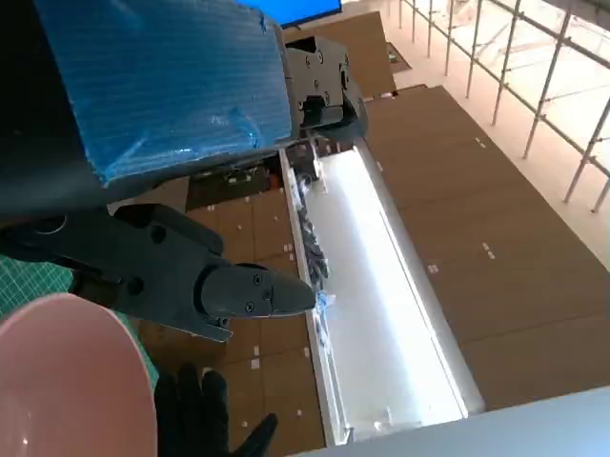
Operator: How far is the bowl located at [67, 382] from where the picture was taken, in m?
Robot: approximately 0.298m
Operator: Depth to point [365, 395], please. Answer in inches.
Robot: approximately 79.2in
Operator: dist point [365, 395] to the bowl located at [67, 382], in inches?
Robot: approximately 76.8in
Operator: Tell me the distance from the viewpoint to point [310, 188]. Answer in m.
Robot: approximately 3.260m
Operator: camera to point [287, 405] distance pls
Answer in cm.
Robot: approximately 179.9cm
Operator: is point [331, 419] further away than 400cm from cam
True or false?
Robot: false
